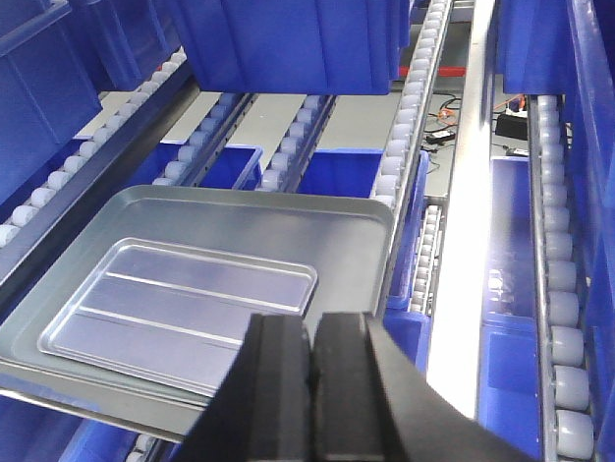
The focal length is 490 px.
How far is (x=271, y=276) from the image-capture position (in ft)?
1.551

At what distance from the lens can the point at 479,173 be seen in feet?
1.676

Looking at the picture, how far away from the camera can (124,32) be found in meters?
0.720

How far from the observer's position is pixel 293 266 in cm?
47.6

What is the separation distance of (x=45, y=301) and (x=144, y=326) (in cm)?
10.4

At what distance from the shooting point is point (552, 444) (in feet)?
1.115

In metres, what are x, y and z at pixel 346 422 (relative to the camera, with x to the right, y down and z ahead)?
(0.006, 0.031, 0.081)

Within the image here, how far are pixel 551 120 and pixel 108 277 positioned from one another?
0.551 m

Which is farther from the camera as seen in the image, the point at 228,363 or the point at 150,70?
the point at 150,70

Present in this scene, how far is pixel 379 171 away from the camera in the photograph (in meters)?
0.590

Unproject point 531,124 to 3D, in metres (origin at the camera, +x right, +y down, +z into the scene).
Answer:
(0.290, -0.138, 0.628)

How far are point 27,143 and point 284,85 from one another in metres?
0.359

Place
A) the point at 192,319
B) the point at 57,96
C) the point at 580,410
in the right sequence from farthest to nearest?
the point at 57,96
the point at 192,319
the point at 580,410

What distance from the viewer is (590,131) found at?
33.7cm

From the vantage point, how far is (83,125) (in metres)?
0.723

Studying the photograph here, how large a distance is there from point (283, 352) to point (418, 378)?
0.086 feet

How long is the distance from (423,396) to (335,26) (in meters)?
0.630

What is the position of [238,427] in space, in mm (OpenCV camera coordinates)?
(-11, 31, 77)

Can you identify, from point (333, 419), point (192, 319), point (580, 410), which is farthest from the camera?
point (192, 319)

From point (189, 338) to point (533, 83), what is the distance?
0.535m

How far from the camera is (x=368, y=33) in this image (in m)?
0.634

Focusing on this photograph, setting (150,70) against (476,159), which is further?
(150,70)

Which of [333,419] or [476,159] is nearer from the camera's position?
[333,419]
